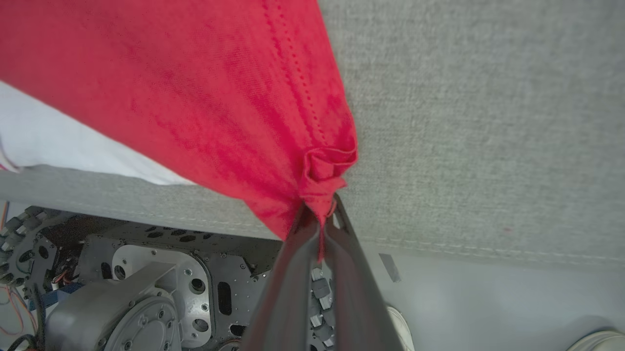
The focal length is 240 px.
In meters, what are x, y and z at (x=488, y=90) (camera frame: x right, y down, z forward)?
(0.062, -0.029, 0.083)

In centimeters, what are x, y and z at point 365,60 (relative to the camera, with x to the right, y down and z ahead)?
(1.9, -3.9, 8.3)

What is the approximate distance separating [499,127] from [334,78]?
0.063m

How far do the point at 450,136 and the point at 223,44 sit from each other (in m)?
0.088

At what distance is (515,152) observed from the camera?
86 millimetres

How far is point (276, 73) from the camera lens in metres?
0.084

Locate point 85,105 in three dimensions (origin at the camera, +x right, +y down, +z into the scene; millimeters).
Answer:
(-95, -29, 98)

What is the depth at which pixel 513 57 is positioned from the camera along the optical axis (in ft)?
0.255

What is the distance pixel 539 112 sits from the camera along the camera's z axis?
0.082 metres

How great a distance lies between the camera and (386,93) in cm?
8.6

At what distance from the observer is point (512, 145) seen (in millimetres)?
87

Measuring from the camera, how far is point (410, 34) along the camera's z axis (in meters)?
0.078

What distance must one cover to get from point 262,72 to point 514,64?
0.086m

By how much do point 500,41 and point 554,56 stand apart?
0.019m

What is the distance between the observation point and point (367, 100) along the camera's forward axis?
0.289 ft

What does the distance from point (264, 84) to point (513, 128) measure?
0.092m

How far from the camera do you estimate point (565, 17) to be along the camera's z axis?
0.226 ft
